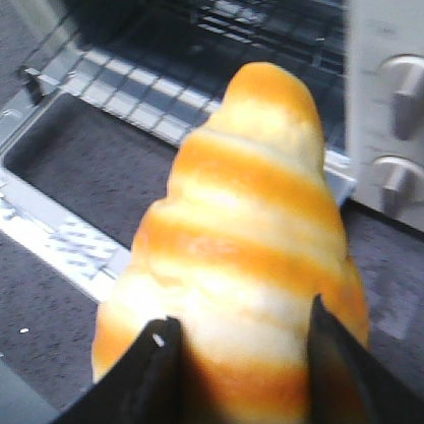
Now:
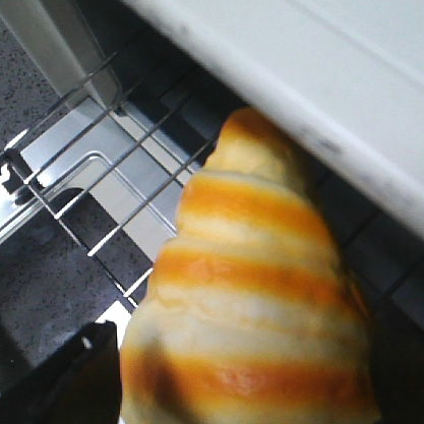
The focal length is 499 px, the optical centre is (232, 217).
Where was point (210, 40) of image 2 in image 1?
out of view
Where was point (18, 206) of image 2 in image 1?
[35, 106]
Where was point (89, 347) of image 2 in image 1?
on the gripper
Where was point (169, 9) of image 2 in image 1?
out of view
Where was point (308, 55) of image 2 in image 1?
out of view
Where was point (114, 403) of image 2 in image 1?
on the gripper
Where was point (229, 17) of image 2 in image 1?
out of view
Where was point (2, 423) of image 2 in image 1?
on the gripper
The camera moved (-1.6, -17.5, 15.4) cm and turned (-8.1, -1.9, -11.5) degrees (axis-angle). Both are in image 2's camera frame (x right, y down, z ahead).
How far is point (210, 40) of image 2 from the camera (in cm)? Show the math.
Same point in image 1: out of view, so can't triangulate
Estimated depth ≈ 6.8 cm
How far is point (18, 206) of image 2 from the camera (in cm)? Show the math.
Same point in image 1: (35, 106)
Lens distortion: small
Corrected for the turn = (35, 106) rotated by (8.1, 1.9, 11.5) degrees = (79, -6)
Shift in y = -6 - 206 = -212 px
Pixels from centre = -6 - 217 = -223 px
Depth = (focal length × move down - pixels from centre × move ahead) / shift = (499 × (-17.5) - (-223) × 15.4) / (-212) = (-8732.5 - (-3434.2)) / (-212) = -5298.3 / (-212) = 25.0 cm
